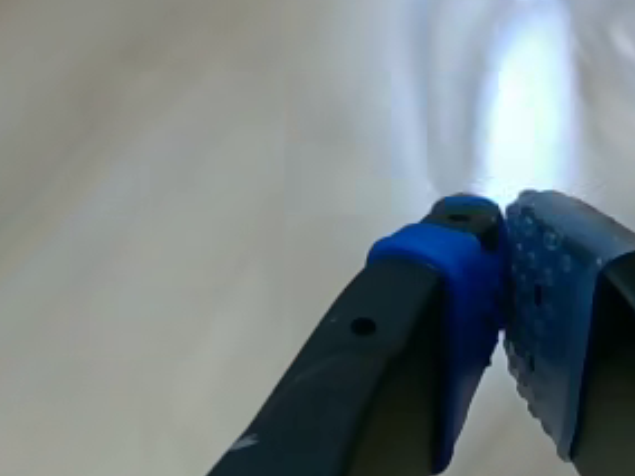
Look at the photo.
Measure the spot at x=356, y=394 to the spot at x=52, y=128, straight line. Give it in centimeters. 27.7
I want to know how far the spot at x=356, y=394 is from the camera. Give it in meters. 0.076
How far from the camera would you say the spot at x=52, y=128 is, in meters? 0.329
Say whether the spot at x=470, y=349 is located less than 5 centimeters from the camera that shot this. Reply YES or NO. NO
